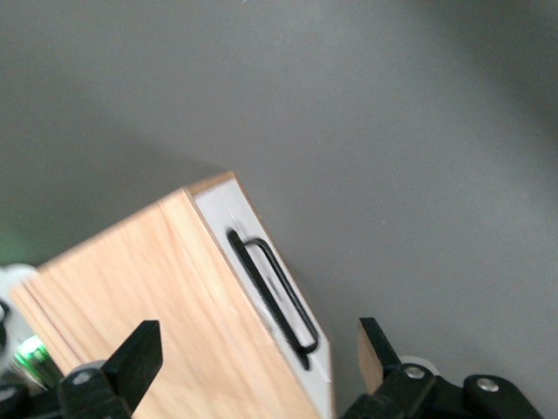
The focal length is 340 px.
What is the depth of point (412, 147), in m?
0.510
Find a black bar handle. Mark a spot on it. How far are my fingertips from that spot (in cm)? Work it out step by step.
Where the fingertips would meet: at (260, 341), depth ≈ 16.4 cm
Black bar handle: at (239, 246), depth ≈ 39.5 cm
Ahead = object depth − fingertip depth = 39.5 − 16.4 = 23.1 cm
Right of the fingertips ≈ -3.9 cm
Down from the fingertips ≈ -2.3 cm
Straight-line distance = √(ahead² + right² + down²) = √(23.1² + (-3.9)² + (-2.3)²) = 23.5 cm
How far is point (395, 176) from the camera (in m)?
0.522
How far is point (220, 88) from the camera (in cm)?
51.6
